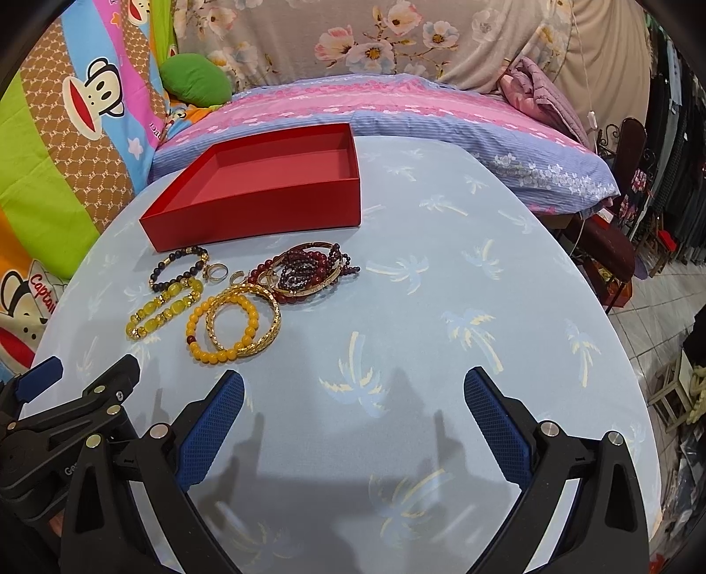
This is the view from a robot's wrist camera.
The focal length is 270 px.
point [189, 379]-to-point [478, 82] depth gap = 70 cm
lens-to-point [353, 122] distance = 48 cm
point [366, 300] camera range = 20 cm
